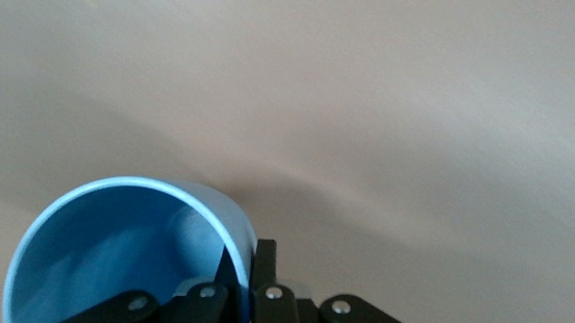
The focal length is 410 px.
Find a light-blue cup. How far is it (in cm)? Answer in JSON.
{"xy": [119, 235], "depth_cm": 17.3}
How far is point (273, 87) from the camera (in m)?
0.224
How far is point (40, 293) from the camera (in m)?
0.134
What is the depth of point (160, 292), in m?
0.194
